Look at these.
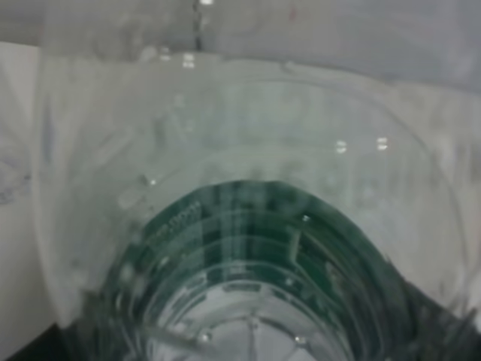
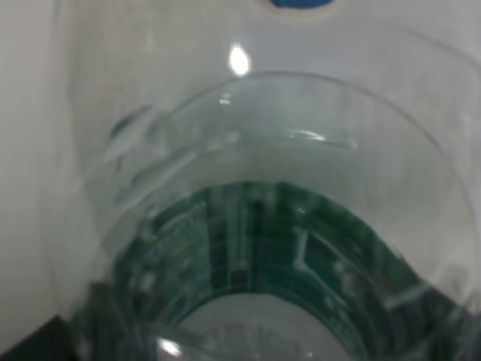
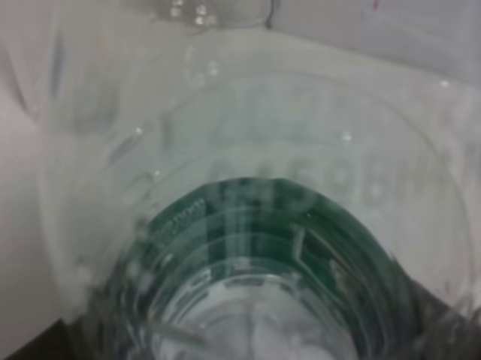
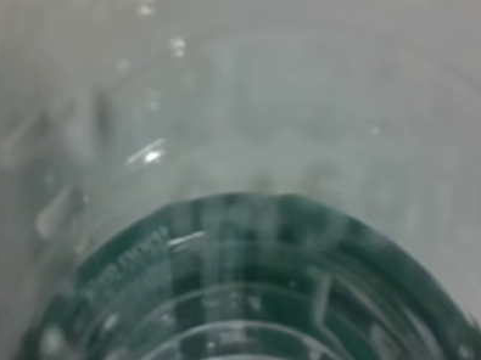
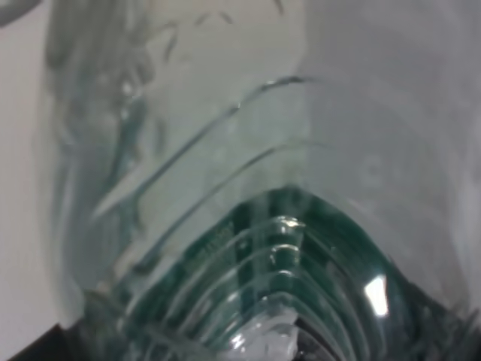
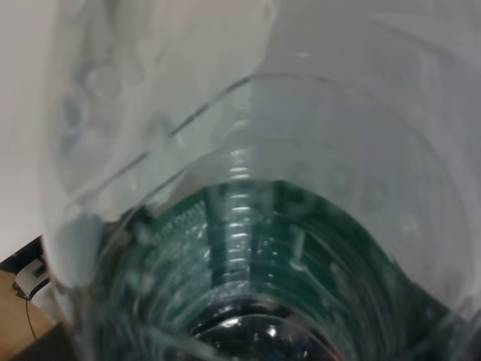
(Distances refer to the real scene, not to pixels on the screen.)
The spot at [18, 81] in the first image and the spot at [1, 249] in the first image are 115mm apart.
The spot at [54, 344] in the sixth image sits 86mm from the camera.
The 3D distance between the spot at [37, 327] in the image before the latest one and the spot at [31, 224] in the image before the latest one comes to 158mm.
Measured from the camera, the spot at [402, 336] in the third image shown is 115mm away.
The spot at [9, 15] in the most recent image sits 208mm from the camera.
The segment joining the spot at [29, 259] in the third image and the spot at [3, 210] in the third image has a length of 29mm.
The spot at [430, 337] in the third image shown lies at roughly 102mm from the camera.
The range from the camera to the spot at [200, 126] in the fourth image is 262mm.
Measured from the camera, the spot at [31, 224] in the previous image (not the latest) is 227mm away.
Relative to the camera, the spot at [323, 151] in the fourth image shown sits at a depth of 275mm.
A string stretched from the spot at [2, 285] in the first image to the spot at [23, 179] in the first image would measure 68mm.
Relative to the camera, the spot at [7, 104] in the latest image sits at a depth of 250mm.
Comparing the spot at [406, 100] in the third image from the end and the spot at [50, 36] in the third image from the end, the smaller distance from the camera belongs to the spot at [50, 36] in the third image from the end.
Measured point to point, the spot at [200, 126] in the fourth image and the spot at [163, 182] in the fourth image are 25mm apart.
